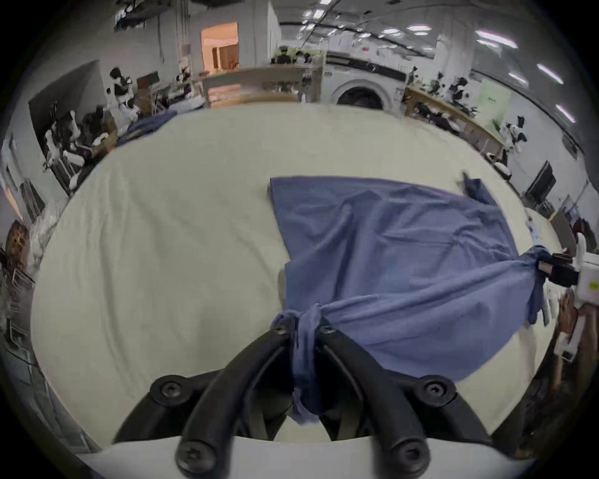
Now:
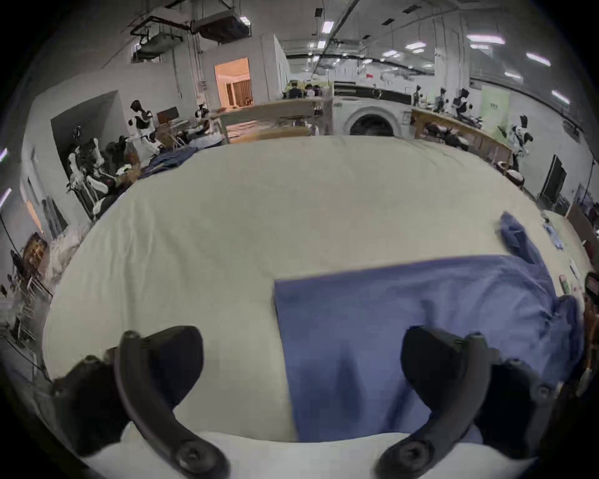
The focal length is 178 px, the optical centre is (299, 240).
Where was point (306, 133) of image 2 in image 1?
[292, 99]
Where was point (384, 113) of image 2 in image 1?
[376, 87]
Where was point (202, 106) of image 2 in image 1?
[184, 70]
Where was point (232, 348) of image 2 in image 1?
[209, 314]
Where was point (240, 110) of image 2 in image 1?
[224, 74]
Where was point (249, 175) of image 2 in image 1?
[229, 137]
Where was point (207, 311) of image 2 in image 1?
[183, 277]
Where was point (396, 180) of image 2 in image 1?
[381, 152]
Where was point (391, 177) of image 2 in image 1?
[376, 148]
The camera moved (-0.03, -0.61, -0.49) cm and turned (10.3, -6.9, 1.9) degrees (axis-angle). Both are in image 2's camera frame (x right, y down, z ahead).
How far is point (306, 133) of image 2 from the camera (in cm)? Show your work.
Match in image 1: (292, 99)
Lens distortion: too large to triangulate
Depth ≈ 133.9 cm
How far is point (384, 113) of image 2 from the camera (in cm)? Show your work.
Match in image 1: (376, 87)
Lens distortion: too large to triangulate
Depth ≈ 92.8 cm
